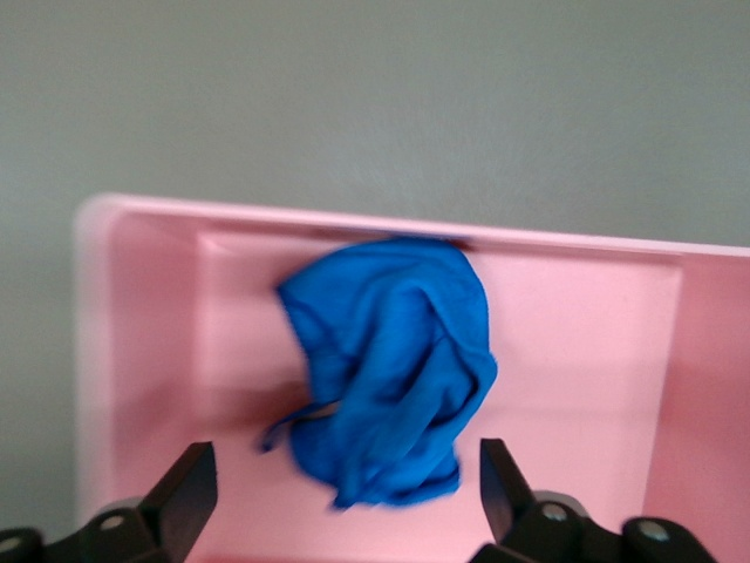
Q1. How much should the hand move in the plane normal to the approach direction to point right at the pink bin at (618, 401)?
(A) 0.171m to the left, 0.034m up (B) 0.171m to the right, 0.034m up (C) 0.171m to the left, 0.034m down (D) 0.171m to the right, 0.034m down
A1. D

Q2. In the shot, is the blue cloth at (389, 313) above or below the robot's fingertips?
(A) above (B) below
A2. A

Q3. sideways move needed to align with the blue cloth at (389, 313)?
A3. 0.018m to the right

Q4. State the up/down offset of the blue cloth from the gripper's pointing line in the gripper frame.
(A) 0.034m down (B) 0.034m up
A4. B

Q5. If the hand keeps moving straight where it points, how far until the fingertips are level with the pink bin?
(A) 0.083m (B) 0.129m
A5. B

